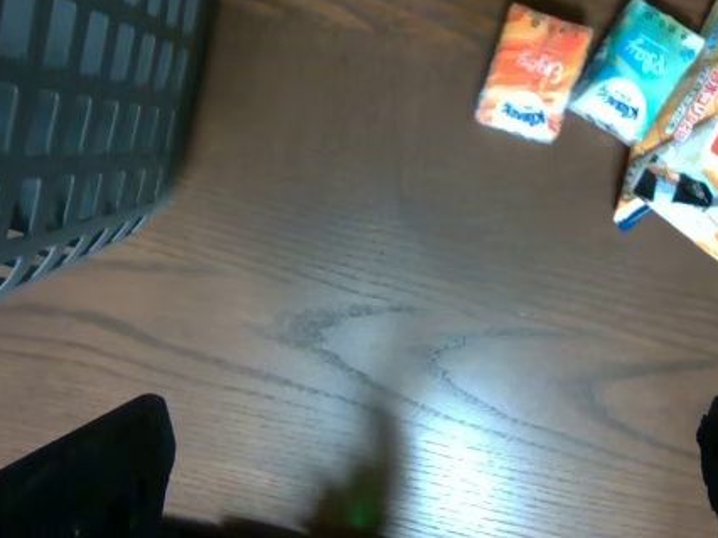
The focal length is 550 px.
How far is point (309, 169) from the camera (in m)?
0.38
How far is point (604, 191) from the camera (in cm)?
37.0
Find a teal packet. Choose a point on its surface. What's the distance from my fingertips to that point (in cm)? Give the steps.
Where the fingertips would meet: pixel (426, 429), depth ≈ 9.5 cm
Teal packet: pixel (649, 51), depth ≈ 32.5 cm
Forward = object depth − fingertip depth = 32.5 − 9.5 = 23.0 cm
Right of the fingertips ≈ 13.1 cm
Down from the fingertips ≈ -14.3 cm
Straight-line distance = √(forward² + right² + down²) = √(23.0² + 13.1² + (-14.3)²) = 30.1 cm
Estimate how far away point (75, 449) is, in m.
0.07
